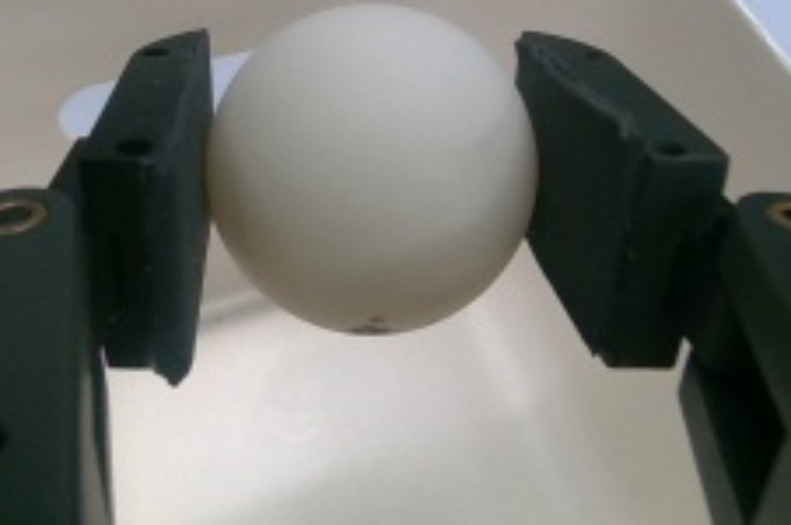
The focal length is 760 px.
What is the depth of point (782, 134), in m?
0.135
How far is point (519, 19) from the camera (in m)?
0.180
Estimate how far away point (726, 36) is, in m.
0.142
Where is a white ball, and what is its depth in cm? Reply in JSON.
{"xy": [372, 145], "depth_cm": 9.8}
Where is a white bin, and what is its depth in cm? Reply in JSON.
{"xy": [435, 453], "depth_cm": 23.7}
